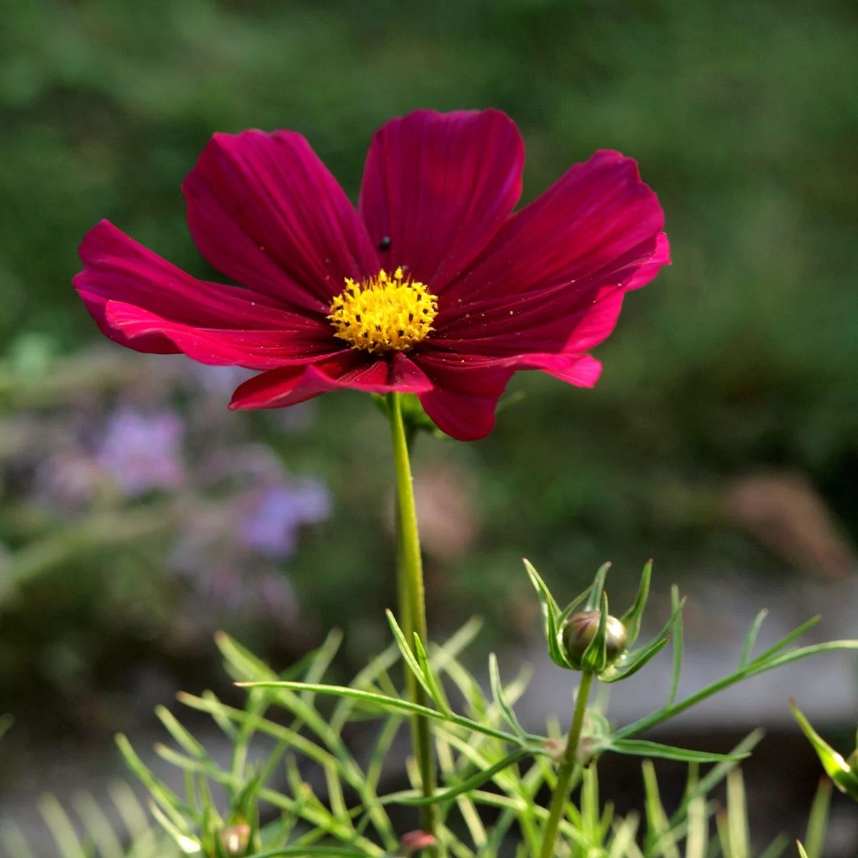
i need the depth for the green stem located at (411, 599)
Roughly 199 millimeters.
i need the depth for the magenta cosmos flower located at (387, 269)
Roughly 240 millimeters.
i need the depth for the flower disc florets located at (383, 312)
Roughly 227 millimeters.
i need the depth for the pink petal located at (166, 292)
Roughly 219 millimeters.
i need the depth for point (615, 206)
Roughly 221 millimeters.
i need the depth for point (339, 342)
Roughly 234 millimeters.
